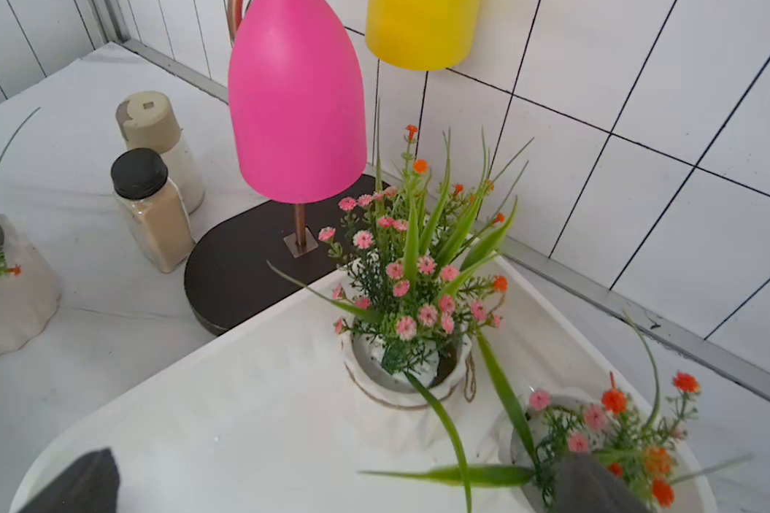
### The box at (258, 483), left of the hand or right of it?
That's left.

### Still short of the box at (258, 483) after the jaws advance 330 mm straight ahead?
No

